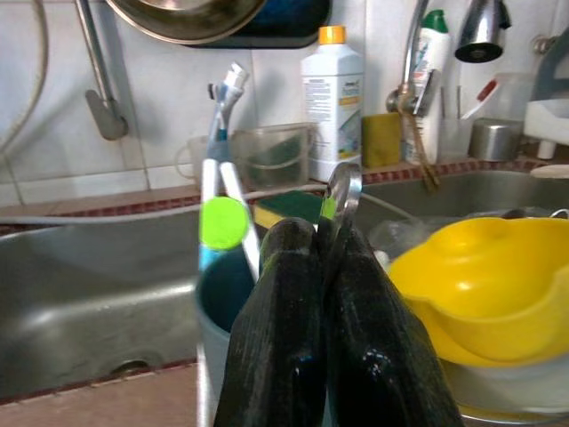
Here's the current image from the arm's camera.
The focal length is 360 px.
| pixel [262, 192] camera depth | 525 millimetres |
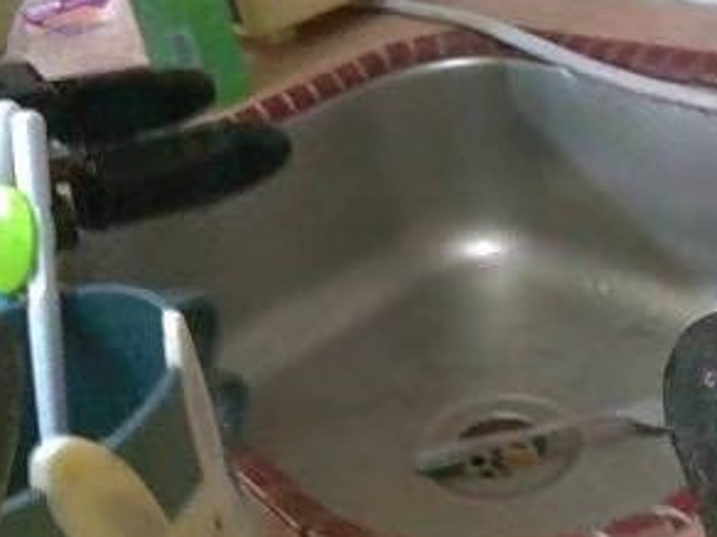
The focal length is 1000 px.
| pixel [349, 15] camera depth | 735 millimetres |
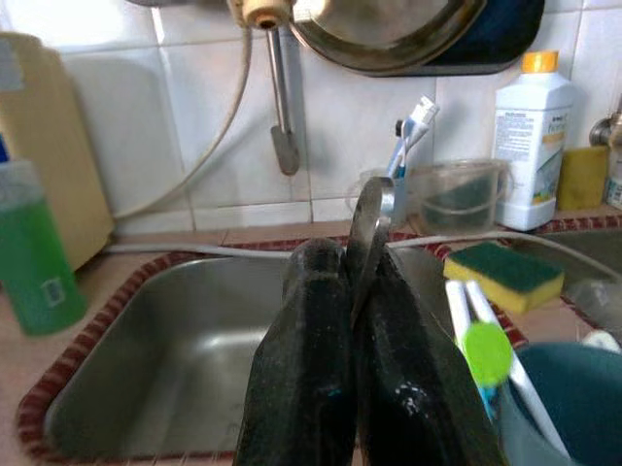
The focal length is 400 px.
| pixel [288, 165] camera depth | 523 millimetres |
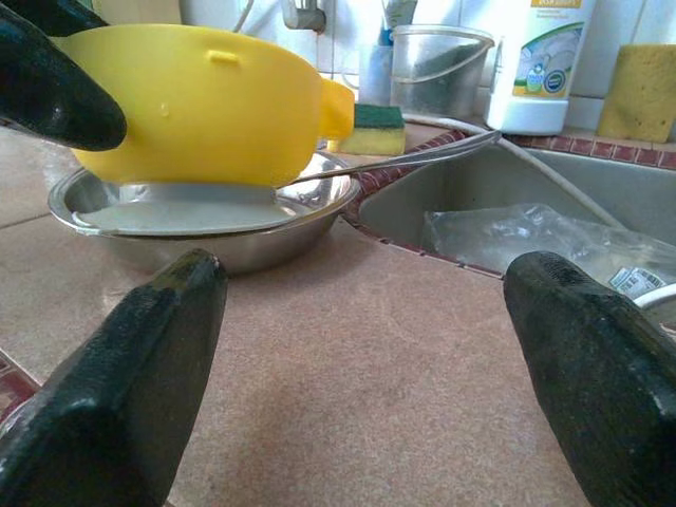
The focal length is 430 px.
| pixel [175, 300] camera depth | 72 millimetres |
